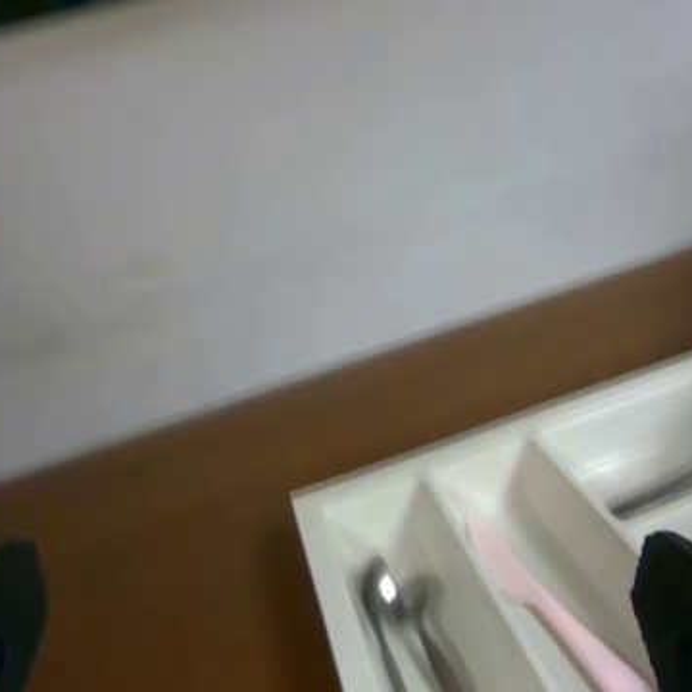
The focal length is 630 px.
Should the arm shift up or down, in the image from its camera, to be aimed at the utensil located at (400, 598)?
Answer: down
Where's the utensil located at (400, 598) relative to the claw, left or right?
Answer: right
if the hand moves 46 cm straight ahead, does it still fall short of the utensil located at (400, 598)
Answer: no
